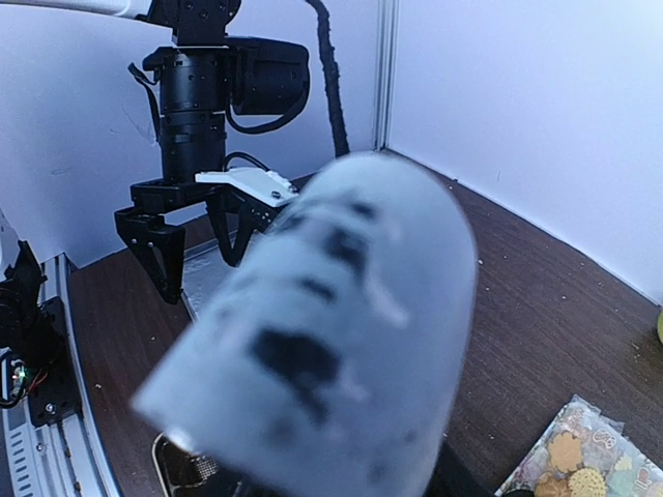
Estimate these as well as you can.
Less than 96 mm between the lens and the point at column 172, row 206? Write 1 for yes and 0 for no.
0
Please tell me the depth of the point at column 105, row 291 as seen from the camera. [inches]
~16.6 in
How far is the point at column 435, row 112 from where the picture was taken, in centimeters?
~67.7 cm
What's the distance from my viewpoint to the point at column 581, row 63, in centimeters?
~40.3 cm
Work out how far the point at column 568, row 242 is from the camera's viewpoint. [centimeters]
~54.3 cm
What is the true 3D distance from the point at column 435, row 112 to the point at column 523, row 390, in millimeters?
~562 mm
